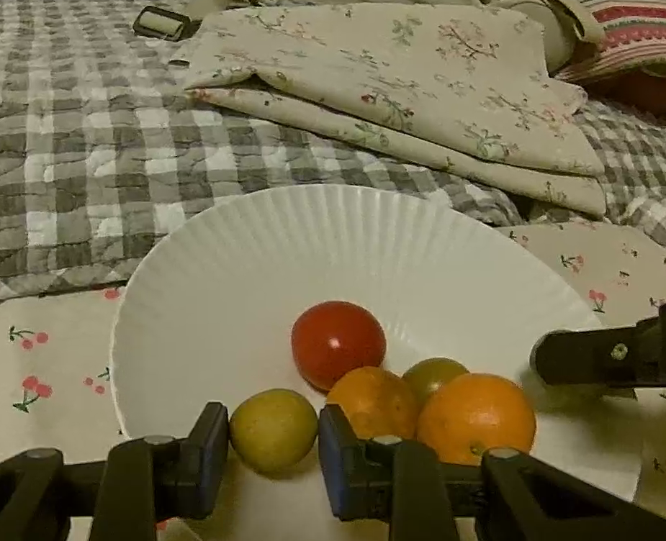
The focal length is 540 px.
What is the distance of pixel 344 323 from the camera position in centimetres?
20.6

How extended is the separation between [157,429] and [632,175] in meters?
0.43

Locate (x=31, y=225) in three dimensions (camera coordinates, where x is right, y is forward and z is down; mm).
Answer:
(-136, 216, -22)

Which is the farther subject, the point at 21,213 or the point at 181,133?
the point at 181,133

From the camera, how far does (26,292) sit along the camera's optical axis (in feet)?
0.69

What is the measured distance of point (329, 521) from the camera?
6.11 inches

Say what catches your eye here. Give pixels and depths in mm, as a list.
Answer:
- red tomato (338, 342): 202 mm
- small yellow-green round fruit (273, 439): 145 mm

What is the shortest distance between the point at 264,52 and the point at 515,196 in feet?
0.65

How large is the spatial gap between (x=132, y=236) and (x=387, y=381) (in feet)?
0.44

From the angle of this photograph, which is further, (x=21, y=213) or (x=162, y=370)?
(x=21, y=213)

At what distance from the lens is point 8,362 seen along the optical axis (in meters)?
0.19

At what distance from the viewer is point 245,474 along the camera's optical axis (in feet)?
0.51

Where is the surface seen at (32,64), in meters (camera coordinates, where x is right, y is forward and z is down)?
(-0.197, 0.298, -0.141)

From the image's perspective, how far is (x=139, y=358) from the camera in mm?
169

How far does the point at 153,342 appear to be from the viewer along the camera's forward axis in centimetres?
17.9

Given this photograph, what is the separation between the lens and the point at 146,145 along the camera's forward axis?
0.26 meters

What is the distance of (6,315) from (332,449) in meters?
0.16
